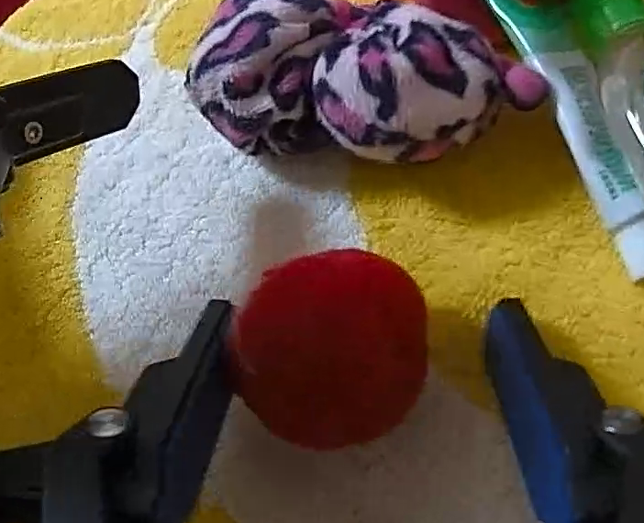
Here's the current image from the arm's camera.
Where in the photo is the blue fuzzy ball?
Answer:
The fuzzy ball is red rather than blue, and it is near the centre of the photo, slightly below the middle.
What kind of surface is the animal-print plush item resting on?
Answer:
It is resting on a yellow and white textured fabric surface, which resembles a rug.
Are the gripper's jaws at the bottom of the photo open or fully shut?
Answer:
The gripper's jaws are open.
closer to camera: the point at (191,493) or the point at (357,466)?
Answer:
point at (191,493)
